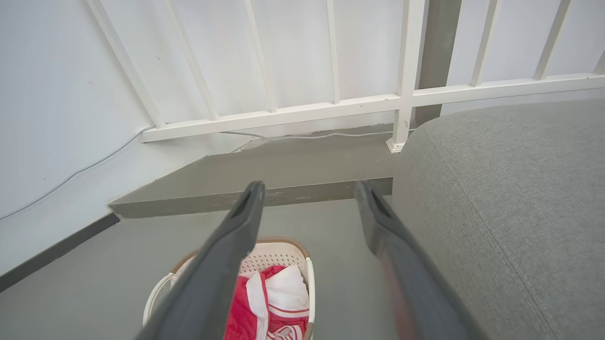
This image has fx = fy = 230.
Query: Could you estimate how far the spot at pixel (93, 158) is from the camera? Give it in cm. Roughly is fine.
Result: 70 centimetres
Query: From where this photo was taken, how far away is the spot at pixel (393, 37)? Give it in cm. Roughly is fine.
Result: 81 centimetres
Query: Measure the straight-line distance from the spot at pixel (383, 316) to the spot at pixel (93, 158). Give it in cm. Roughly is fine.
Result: 91 centimetres
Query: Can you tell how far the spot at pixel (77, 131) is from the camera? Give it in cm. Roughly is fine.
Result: 65 centimetres
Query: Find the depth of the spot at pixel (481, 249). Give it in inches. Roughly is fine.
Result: 9 inches
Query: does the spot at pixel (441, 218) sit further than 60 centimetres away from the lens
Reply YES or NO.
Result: NO
